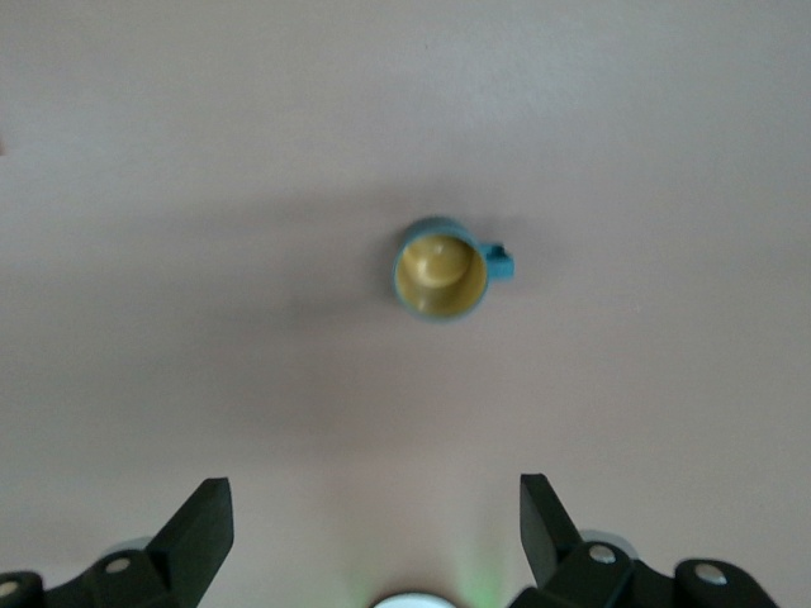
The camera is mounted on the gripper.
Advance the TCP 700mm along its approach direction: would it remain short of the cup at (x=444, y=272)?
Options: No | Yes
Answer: No
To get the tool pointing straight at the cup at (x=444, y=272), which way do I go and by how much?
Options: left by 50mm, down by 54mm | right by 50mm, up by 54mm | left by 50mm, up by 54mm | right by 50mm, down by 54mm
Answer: right by 50mm, up by 54mm
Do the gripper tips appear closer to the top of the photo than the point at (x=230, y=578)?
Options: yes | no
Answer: yes
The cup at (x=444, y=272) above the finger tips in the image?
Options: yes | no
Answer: yes
